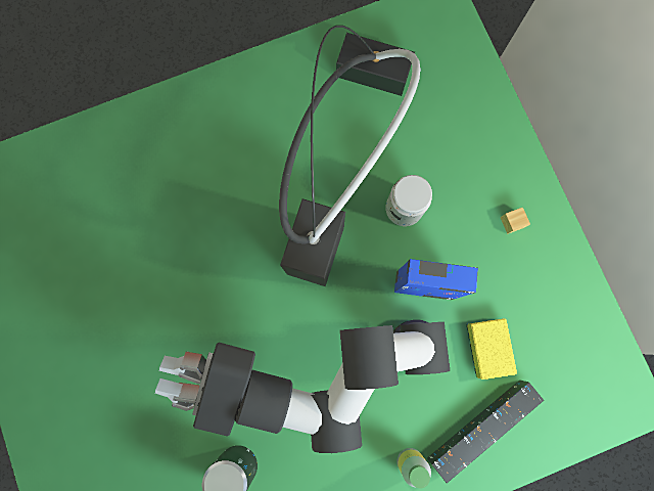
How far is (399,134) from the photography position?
100.9 cm

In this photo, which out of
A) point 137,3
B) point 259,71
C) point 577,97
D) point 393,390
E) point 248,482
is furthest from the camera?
point 137,3

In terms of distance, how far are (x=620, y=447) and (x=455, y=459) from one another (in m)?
1.190

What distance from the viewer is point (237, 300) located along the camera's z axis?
96.3 cm

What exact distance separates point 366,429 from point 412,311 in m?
0.213

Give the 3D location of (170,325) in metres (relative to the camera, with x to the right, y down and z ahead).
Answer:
(-0.273, 0.140, 0.957)

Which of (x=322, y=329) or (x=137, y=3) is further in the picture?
(x=137, y=3)

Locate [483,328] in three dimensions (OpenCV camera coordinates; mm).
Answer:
(261, 139, 916)

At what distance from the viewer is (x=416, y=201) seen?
0.876m

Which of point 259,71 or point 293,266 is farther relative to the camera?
point 259,71

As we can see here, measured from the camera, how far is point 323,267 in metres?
0.832

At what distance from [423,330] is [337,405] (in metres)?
0.181

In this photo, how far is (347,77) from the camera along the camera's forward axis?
39.82 inches

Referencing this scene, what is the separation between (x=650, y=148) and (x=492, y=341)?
0.586m

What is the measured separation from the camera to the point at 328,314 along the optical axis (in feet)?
3.141

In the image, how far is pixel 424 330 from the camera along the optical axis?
0.811 meters

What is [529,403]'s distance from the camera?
2.903 ft
